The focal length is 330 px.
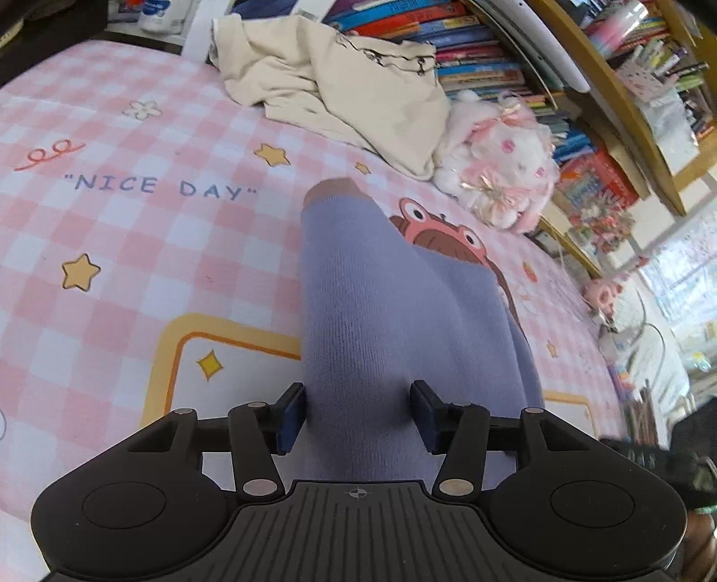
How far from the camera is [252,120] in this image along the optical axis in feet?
0.925

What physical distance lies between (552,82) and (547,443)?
492mm

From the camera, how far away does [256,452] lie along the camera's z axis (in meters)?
0.072

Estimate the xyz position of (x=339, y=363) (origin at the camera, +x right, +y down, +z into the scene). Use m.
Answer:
(-0.008, 0.022, 0.135)

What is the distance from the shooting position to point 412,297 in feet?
0.571

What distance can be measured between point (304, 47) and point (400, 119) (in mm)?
145

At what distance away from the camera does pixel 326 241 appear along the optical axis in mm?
161

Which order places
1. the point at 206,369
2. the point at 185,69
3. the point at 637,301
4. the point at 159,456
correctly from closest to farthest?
the point at 159,456
the point at 206,369
the point at 185,69
the point at 637,301

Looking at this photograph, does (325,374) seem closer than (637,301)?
Yes

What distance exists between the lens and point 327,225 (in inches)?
6.53

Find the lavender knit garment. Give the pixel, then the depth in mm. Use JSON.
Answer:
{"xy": [381, 314], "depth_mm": 148}

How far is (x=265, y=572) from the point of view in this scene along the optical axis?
0.123 feet

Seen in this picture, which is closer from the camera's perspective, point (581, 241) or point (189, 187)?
point (189, 187)

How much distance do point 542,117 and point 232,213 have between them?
0.513 metres

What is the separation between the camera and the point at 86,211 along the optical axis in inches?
5.91

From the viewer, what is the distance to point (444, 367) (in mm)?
166

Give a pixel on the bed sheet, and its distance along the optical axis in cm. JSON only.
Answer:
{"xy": [135, 269], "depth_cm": 15.6}

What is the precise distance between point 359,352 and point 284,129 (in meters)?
0.272

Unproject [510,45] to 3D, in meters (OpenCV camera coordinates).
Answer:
(0.208, -0.364, 0.320)

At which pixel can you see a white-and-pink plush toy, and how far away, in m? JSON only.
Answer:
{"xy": [502, 179], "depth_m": 0.383}
